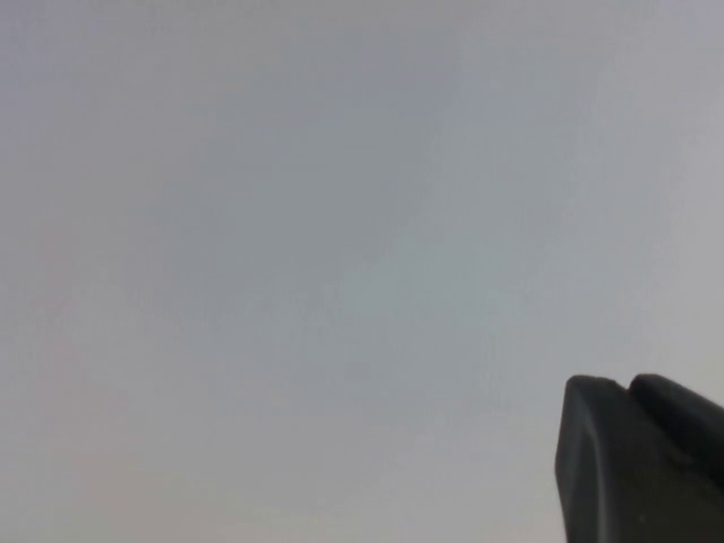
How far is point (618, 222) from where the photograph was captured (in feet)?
1.51

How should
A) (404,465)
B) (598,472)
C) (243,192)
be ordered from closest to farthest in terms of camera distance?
(598,472), (243,192), (404,465)

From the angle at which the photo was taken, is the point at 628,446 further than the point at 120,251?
No

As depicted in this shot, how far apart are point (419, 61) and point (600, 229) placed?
0.16 meters

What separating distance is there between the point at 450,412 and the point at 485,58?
0.803 feet

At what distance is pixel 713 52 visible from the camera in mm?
429

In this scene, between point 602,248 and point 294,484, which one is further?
point 294,484

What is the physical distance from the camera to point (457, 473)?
511 mm

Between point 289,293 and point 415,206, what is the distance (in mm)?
106

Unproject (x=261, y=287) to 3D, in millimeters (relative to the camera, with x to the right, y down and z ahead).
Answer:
(-64, 5, 474)

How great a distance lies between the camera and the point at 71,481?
0.51 metres

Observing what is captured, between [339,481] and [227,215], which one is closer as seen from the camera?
[227,215]

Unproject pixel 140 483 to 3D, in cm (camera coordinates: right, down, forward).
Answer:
(-15.9, 15.1, 51.4)

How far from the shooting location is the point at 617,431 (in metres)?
0.10

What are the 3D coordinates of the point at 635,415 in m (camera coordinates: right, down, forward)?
(0.041, 0.020, 0.101)

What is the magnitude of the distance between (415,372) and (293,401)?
0.298ft

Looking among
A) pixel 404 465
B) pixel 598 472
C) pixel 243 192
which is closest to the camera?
pixel 598 472

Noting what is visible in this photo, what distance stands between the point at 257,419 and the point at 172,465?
0.07m

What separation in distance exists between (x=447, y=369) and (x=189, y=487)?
21.2cm

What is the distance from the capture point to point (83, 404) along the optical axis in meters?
0.50

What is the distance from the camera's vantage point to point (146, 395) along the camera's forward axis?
0.50 meters

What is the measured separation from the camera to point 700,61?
0.43 metres

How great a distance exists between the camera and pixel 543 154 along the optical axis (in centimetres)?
44.8
